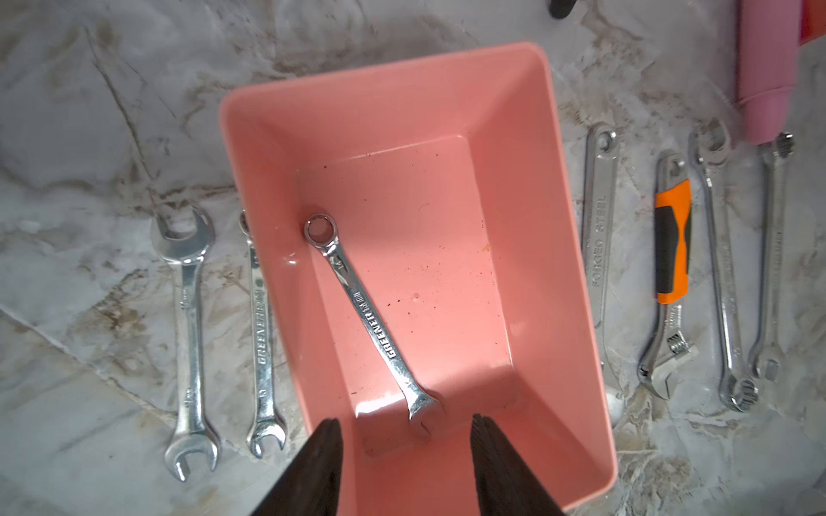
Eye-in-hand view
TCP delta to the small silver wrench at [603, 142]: 6.4 inches right, 2.6 inches up, 7.8 inches forward
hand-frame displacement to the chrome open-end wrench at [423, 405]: 0.4 inches right, 3.9 inches down, 3.6 inches forward
